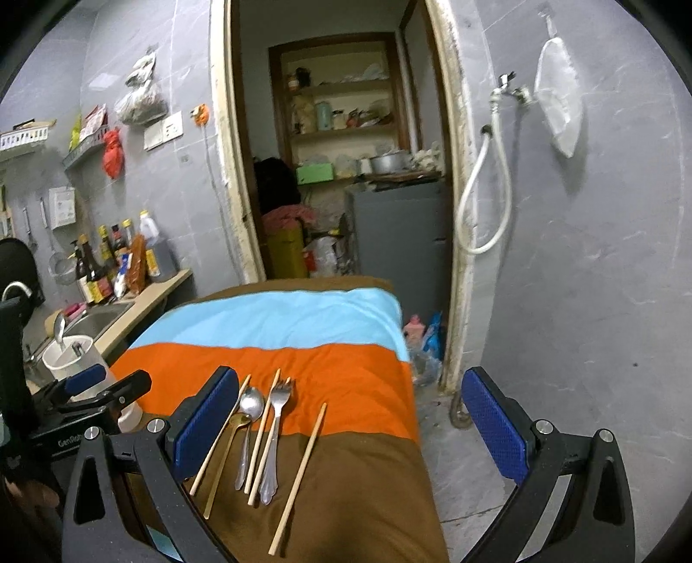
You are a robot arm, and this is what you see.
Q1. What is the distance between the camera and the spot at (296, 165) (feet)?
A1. The spot at (296, 165) sits about 5.9 feet away.

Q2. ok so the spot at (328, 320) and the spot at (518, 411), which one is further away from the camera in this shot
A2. The spot at (328, 320) is farther.

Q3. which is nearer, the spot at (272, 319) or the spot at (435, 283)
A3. The spot at (272, 319) sits closer.

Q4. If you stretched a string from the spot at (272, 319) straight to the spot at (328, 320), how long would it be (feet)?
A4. Around 0.3 feet, point to point.

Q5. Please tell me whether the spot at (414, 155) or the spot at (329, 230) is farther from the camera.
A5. I'd go with the spot at (329, 230).

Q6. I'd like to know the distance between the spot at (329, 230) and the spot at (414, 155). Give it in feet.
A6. Estimated: 2.7 feet.

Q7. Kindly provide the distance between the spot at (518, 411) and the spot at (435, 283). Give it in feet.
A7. The distance is about 4.2 feet.

